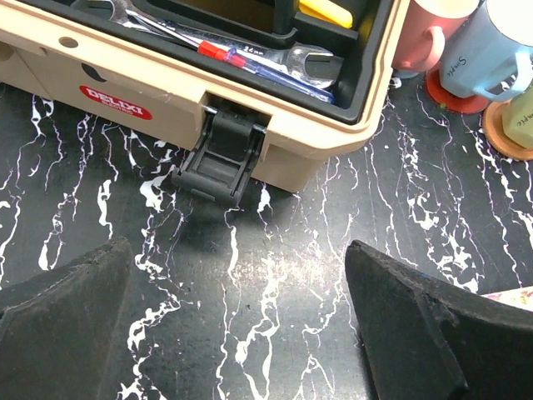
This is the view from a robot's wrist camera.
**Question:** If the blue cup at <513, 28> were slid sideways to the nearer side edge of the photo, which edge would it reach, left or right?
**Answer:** right

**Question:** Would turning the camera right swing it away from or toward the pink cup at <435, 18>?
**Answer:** toward

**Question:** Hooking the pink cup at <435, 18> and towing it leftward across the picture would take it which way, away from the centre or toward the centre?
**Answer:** toward the centre

